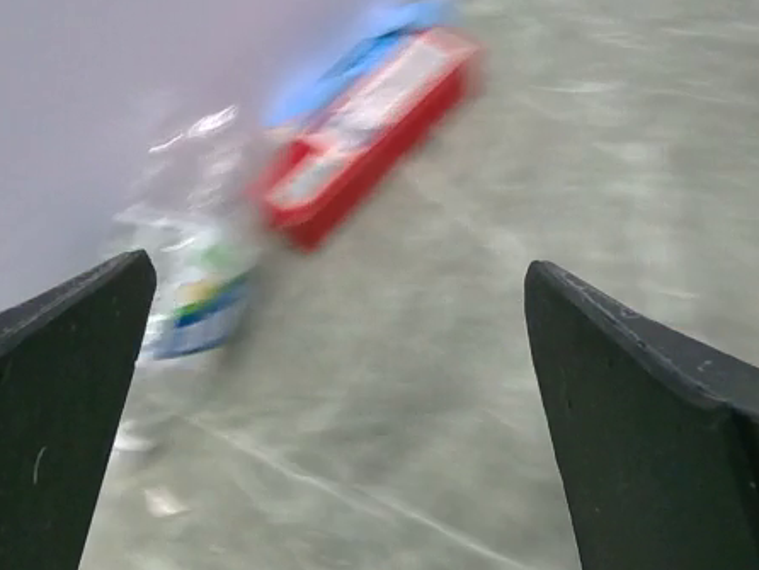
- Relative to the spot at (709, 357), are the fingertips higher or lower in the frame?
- Higher.
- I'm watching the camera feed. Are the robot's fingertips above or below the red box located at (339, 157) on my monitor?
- Below.
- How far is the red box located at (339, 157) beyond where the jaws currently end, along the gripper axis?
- 205 millimetres.
